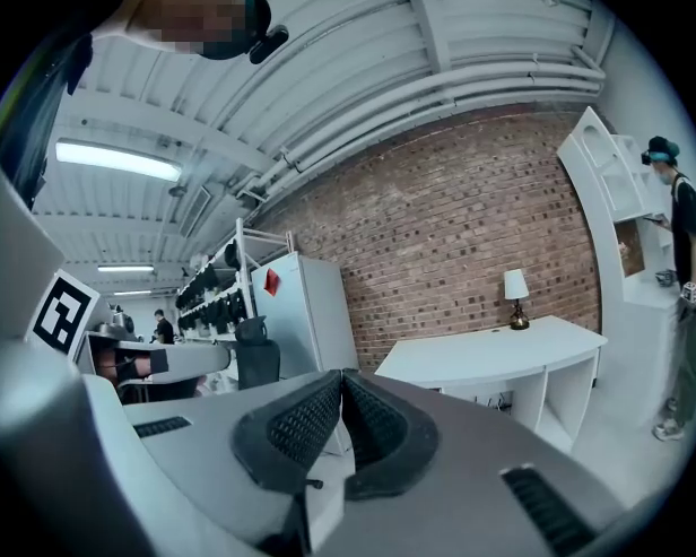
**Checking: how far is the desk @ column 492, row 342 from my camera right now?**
31.5 inches

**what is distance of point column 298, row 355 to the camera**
40.1 inches

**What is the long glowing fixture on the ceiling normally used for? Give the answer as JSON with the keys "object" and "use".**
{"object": "ceiling light", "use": "lighting the room"}

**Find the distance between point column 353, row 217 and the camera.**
59.5 inches

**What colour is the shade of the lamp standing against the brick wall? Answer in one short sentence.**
The lampshade is white.

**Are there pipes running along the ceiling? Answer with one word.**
Yes

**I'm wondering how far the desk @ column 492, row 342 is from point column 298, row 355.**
47.4 inches

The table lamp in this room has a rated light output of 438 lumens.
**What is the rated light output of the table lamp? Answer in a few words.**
438 lumens

